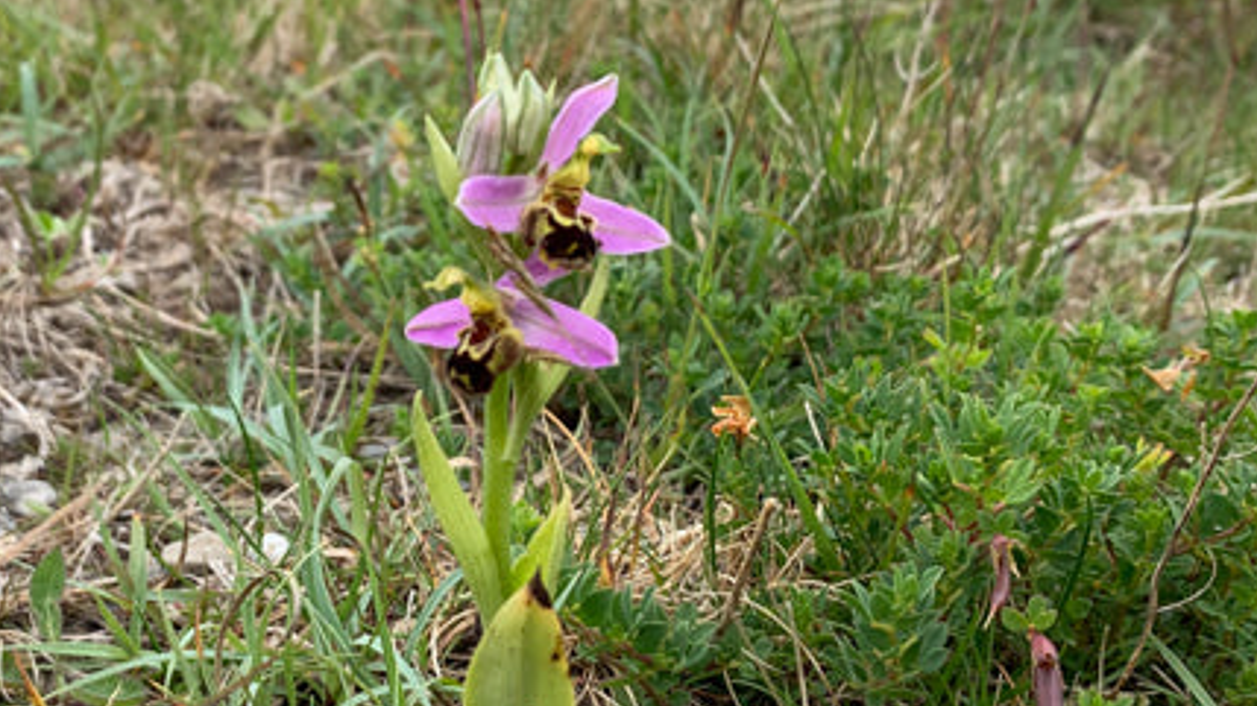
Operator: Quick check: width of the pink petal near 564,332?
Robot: 0.5 cm
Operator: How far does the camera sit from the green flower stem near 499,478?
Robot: 22.5 cm
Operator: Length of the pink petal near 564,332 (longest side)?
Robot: 1.4 cm
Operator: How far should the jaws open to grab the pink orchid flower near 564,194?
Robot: 2.2 cm
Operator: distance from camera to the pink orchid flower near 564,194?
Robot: 22.2 cm
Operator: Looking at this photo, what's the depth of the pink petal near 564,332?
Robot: 22.3 cm
